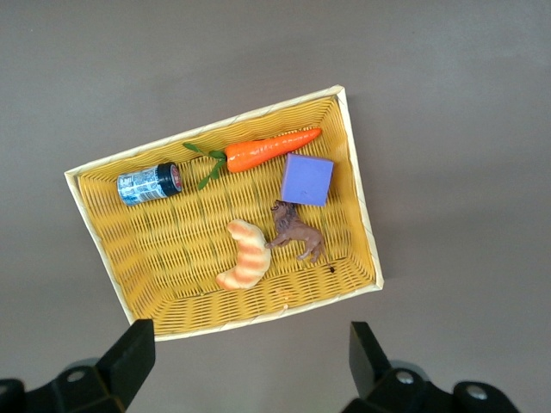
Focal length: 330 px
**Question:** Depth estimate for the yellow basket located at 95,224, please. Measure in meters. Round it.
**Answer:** 0.47

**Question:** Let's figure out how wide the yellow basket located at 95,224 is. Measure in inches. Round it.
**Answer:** 15

